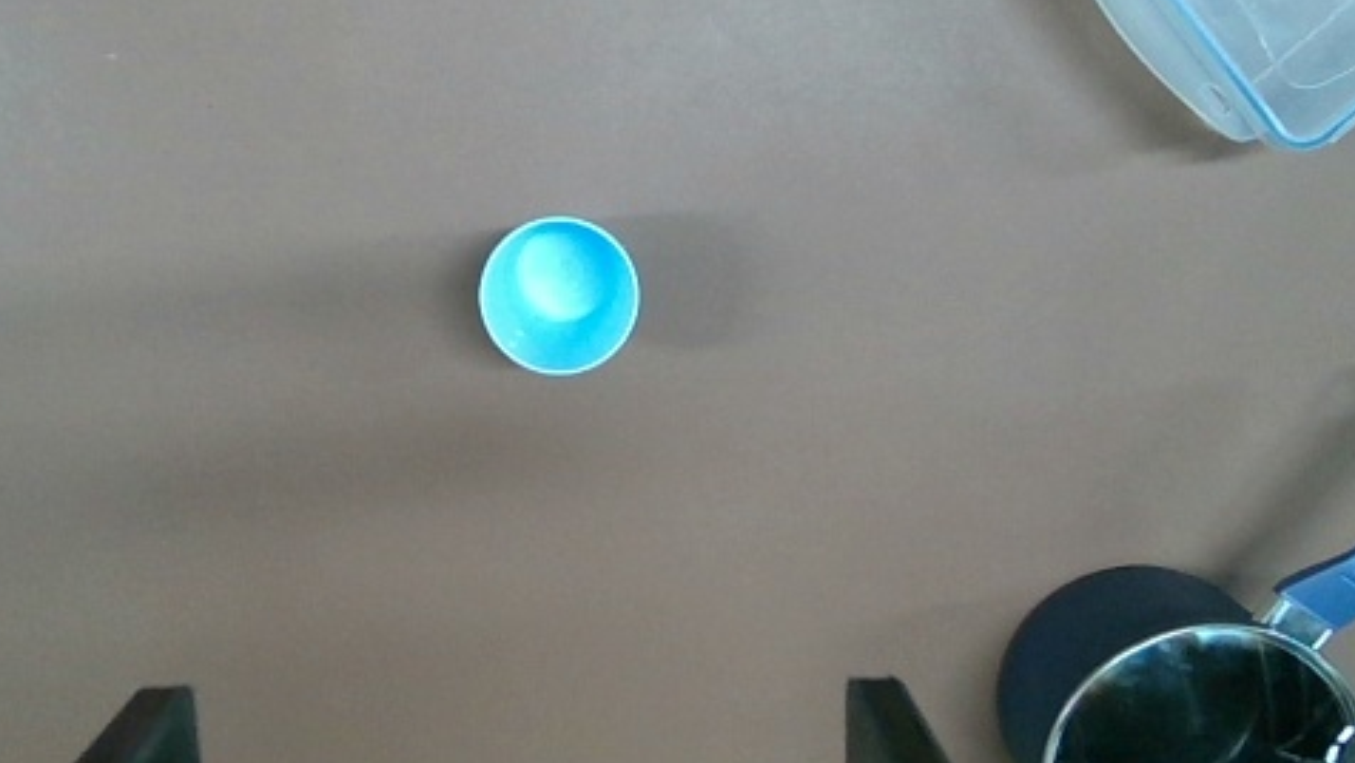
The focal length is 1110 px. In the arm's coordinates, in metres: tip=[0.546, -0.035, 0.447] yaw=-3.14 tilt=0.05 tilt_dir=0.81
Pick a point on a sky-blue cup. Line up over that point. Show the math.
Sky-blue cup: at (556, 288)
Spot straight below the gripper: (601, 280)
Error right in the image ≈ -0.025 m
Error up in the image ≈ -0.006 m
Image right, in the arm's axes = (cos(yaw), sin(yaw)) = (cos(-3.14), sin(-3.14)) = (-1.000, -0.002)
Image up, in the arm's axes = (-sin(yaw), cos(yaw)) = (0.002, -1.000)
Move = error right × image right + error up × image up = -0.025 × (-1.000, -0.002) + (-0.006) × (0.002, -1.000) = (0.025, 0.006) m
Goal = tip + move = (0.546, -0.035) + (0.025, 0.006) = (0.571, -0.029) m
Length of the move = √(0.025² + 0.006²) = 0.026 m
Already lined up (within 0.02 m)? 0.026 ≥ 0.02, so no
